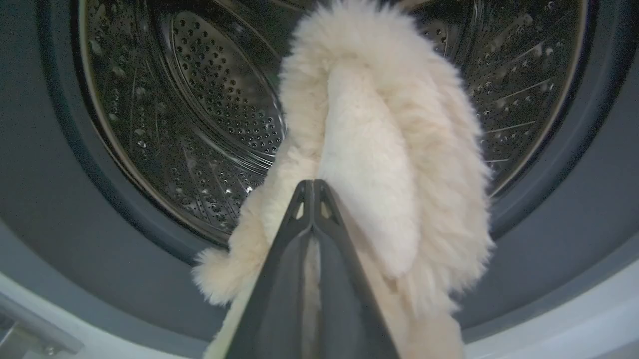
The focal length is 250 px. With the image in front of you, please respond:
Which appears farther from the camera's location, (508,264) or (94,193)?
(508,264)

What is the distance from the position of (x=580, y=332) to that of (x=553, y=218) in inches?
4.03

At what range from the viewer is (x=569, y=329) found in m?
0.170

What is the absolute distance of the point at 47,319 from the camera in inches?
5.38

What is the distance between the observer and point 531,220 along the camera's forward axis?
172 millimetres

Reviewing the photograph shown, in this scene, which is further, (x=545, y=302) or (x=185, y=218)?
(x=185, y=218)

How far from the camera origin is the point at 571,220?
148 millimetres

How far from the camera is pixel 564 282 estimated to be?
142 mm

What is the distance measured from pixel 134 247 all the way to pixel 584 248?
27.4 cm

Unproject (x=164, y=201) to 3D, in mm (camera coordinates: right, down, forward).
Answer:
(-119, 22, 192)

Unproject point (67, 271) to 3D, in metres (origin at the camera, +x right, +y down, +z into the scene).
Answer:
(-0.118, 0.047, 0.111)

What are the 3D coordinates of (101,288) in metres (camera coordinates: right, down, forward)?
(-0.109, 0.058, 0.120)

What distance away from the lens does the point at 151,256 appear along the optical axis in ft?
0.511

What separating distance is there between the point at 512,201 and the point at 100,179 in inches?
11.44

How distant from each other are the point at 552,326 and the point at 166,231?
29.2cm

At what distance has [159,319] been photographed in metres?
0.140

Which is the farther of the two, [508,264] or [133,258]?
[508,264]

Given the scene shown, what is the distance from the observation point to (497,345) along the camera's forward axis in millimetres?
181

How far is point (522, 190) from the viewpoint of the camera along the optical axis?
186 mm

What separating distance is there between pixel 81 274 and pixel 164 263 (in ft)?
0.169
